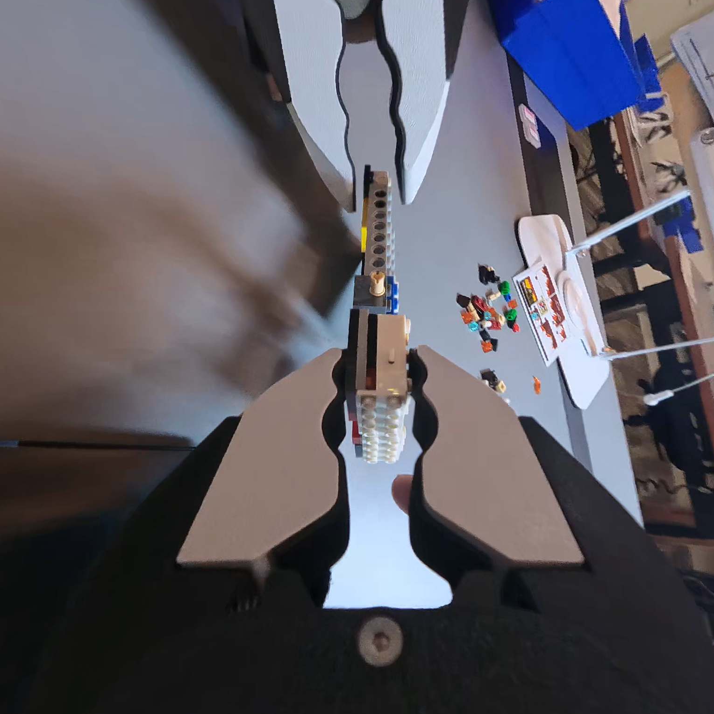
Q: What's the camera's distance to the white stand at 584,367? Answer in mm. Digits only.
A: 440
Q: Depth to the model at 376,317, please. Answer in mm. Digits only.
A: 130
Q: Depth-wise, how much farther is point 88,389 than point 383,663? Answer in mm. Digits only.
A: 88
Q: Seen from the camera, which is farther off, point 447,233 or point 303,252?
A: point 447,233
